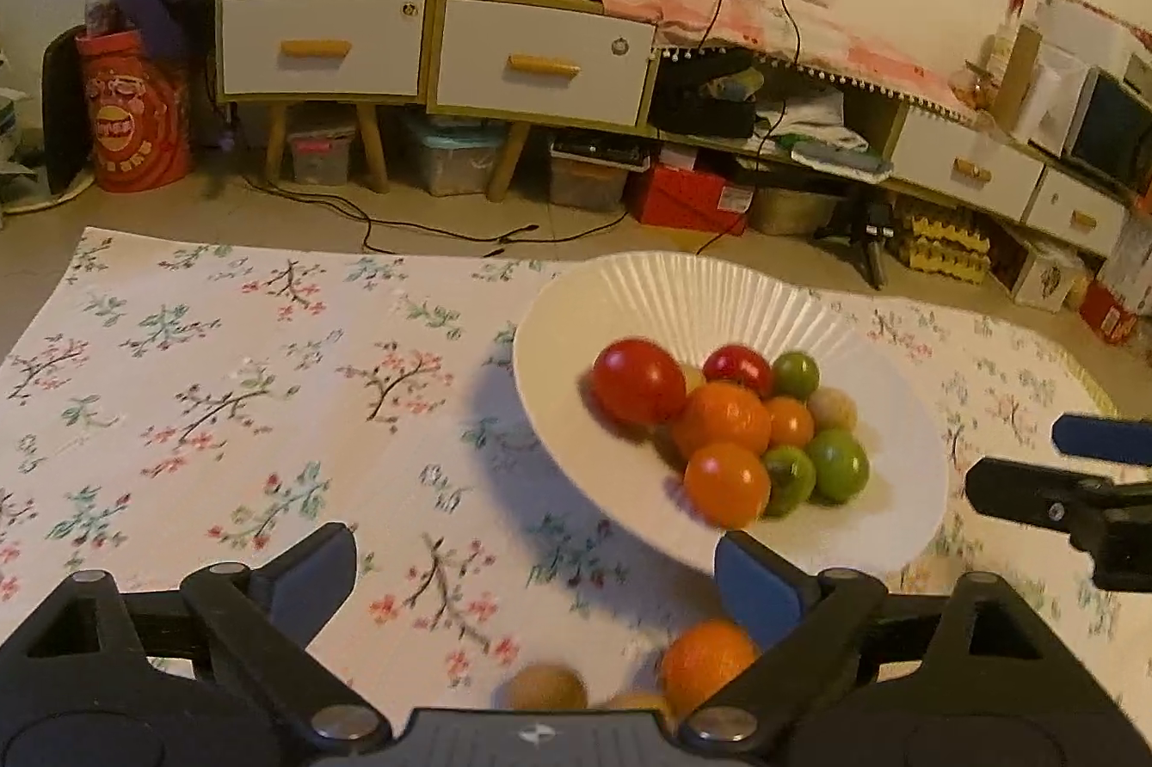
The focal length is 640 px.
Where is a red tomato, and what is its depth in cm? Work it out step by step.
Location: (638, 380)
Edges: (591, 382), (685, 382)
Size in the image = 685 − 591 = 94 px
Actual size ≈ 3.9 cm
Distance from the camera = focal length × actual size / size in the image = 640 × 3.9 / 94 = 26.6 cm
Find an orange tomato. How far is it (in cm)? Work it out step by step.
Location: (724, 477)
Edges: (709, 520), (744, 449)
Size in the image = √((744 − 709)² + (520 − 449)²) = 79 px
Actual size ≈ 2.9 cm
Distance from the camera = focal length × actual size / size in the image = 640 × 2.9 / 79 = 23.5 cm
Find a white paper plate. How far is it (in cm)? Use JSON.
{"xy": [686, 303], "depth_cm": 33.3}
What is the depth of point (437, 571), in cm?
22.8
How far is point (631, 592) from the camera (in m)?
0.231
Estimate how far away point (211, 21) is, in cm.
93.1
